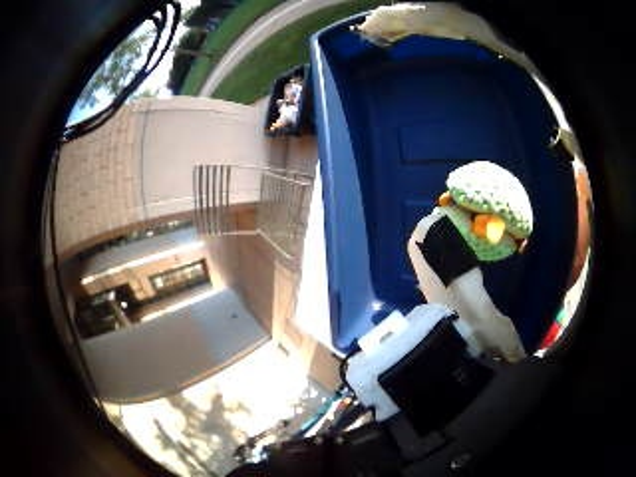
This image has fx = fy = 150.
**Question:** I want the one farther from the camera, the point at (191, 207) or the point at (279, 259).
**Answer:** The point at (279, 259)

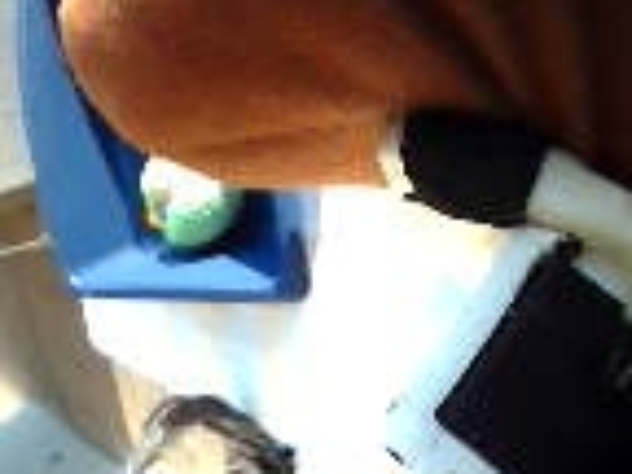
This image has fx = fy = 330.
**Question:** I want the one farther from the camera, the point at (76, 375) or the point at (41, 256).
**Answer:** The point at (76, 375)

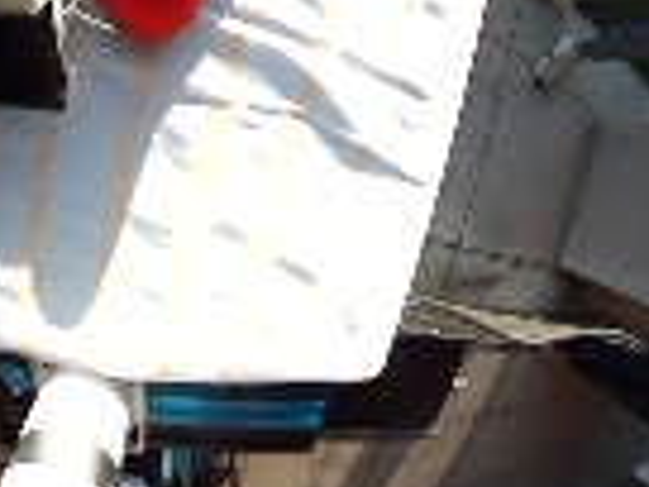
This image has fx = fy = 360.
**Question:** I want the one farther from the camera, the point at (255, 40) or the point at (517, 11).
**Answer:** The point at (517, 11)

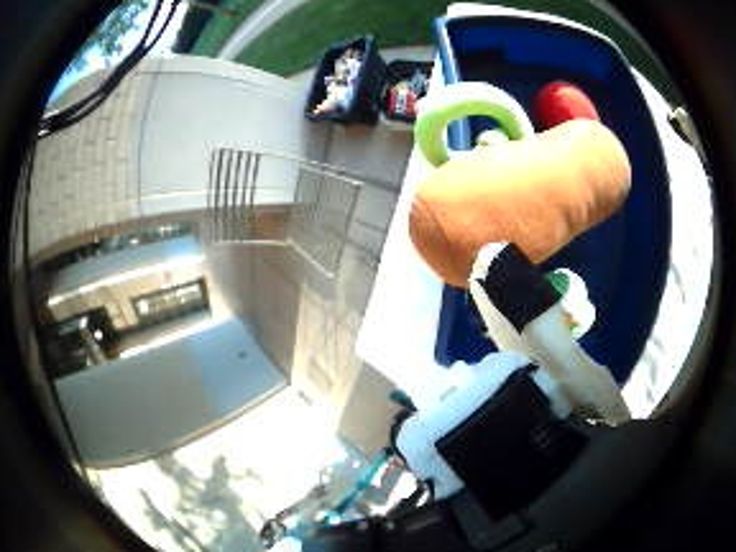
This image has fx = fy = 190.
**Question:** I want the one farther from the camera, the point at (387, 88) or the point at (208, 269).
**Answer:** The point at (208, 269)

